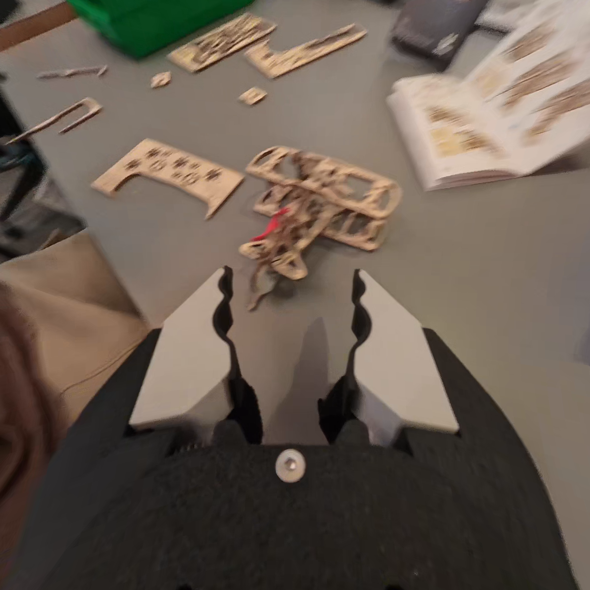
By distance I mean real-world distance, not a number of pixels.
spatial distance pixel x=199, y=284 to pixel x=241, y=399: 11.0 centimetres
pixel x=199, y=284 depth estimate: 23.0 centimetres
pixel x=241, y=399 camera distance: 18.3 centimetres
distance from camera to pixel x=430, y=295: 20.4 centimetres
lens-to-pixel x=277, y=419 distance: 17.5 centimetres
